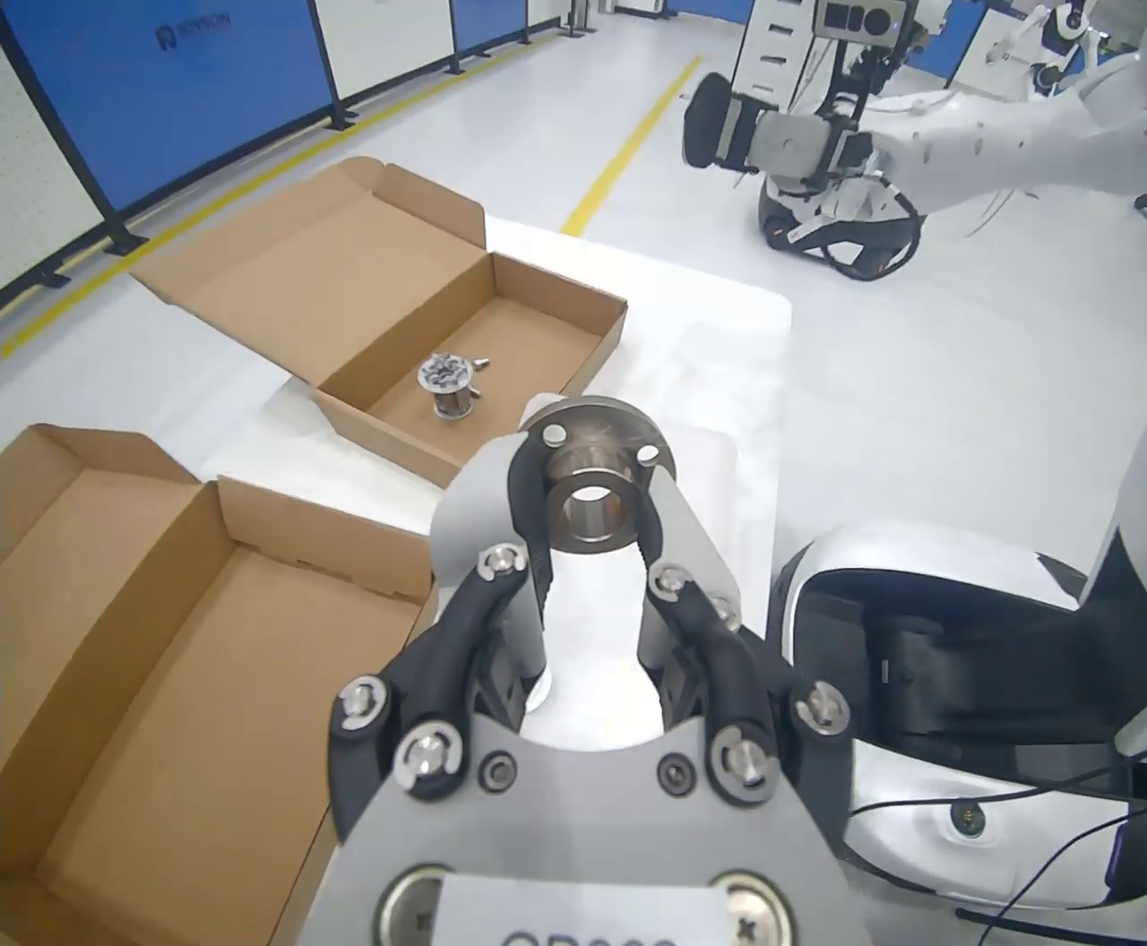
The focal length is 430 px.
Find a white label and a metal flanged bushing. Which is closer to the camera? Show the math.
White label: pixel (479, 911), depth ≈ 4.8 cm
Metal flanged bushing: pixel (607, 451), depth ≈ 13.2 cm
Compare the depths: 4.8 < 13.2
Answer: white label
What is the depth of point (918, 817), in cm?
50.5
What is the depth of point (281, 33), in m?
1.616
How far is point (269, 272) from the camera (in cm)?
47.4
